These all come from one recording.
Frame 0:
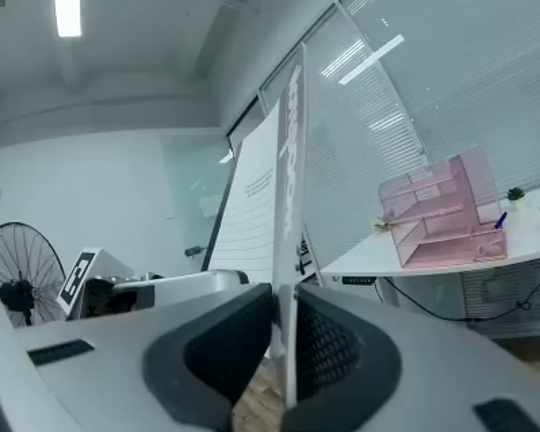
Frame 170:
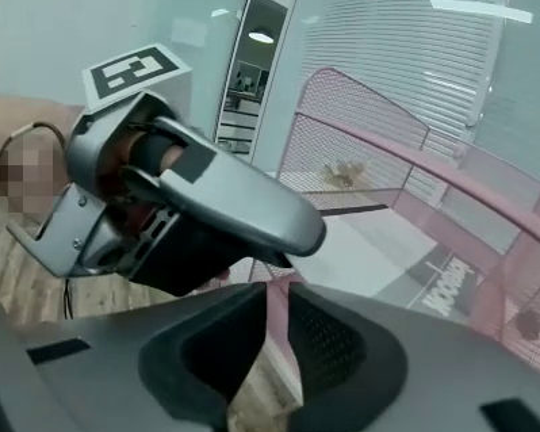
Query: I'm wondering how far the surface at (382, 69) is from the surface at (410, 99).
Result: 0.176 metres
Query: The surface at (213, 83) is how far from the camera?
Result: The camera is 1.648 metres from the surface at (213, 83).
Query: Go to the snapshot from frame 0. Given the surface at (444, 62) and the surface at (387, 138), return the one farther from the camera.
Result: The surface at (387, 138), I'd say.
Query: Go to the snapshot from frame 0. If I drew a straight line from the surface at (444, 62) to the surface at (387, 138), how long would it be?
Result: It's about 0.520 metres.
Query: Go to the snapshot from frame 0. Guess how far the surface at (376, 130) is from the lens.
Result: That's 1.062 metres.
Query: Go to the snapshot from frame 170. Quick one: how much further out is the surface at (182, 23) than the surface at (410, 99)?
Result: Just about 0.667 metres.
